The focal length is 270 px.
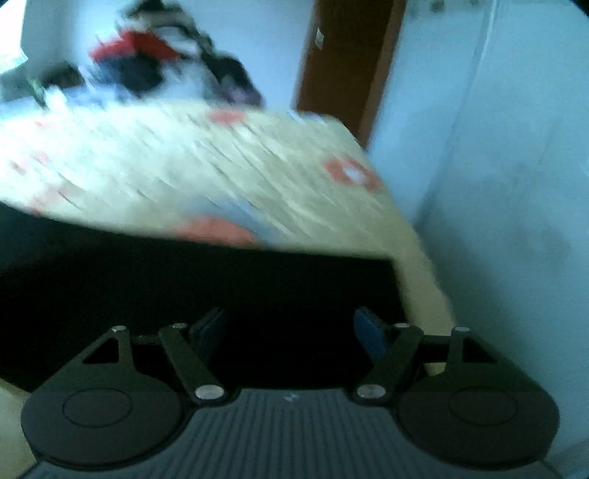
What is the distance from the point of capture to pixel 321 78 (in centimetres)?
206.6

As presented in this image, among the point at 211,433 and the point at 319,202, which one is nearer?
the point at 211,433

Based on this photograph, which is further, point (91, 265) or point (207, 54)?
point (207, 54)

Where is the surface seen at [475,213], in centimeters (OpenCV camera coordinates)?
(42.6, -8.0, 53.2)

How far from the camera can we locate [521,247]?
383 mm

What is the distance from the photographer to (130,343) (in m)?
0.075

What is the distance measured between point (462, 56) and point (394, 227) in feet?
2.409

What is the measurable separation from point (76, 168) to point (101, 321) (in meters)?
0.312

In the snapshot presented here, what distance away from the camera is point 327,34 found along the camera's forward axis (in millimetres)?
1810

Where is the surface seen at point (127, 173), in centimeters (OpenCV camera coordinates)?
(-22.1, -10.1, 31.6)

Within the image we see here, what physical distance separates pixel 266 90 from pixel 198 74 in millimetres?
695

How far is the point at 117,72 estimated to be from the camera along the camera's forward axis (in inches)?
50.19

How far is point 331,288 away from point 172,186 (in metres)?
0.220

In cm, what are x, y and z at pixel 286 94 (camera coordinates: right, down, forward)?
(-4.0, -137.9, 220.9)

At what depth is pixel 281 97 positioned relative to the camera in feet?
7.287

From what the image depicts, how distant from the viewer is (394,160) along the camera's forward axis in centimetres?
102.3

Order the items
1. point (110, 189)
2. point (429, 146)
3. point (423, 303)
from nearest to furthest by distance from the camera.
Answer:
point (423, 303)
point (110, 189)
point (429, 146)

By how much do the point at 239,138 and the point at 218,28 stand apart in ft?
7.288

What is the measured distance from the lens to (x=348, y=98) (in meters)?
2.162

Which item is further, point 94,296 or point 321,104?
point 321,104

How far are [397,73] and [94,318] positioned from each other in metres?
1.388

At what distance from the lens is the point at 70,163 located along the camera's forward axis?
1.069 feet

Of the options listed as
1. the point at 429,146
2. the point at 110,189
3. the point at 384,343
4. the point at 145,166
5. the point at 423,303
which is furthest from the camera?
the point at 429,146
